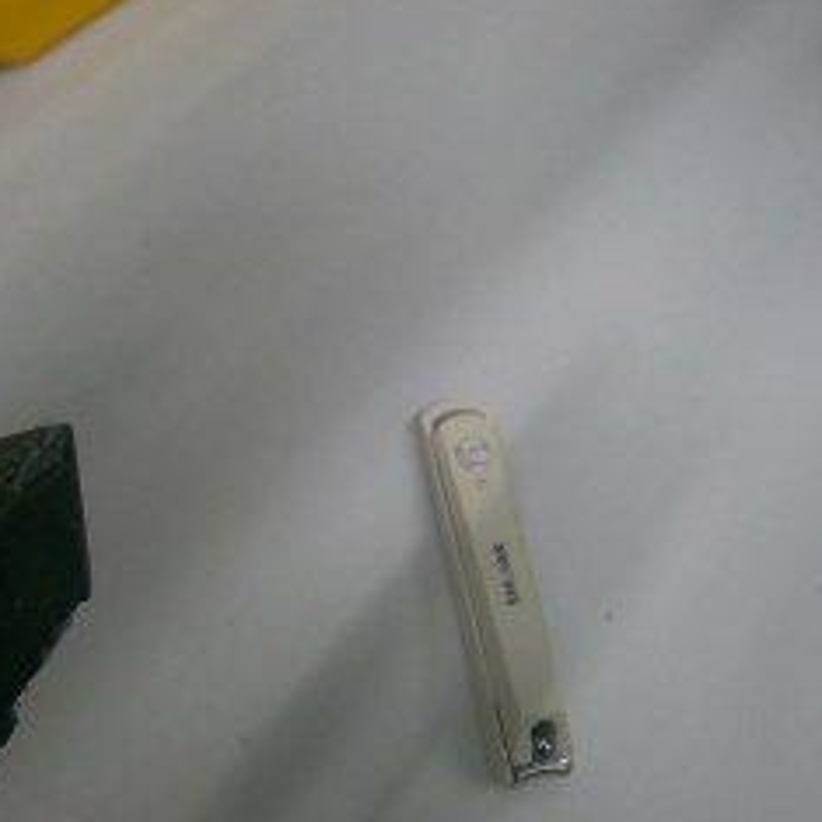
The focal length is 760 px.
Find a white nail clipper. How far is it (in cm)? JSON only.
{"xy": [508, 655], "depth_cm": 13.3}
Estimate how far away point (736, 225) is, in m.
0.194
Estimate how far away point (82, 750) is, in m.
0.131
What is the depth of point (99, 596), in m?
0.141
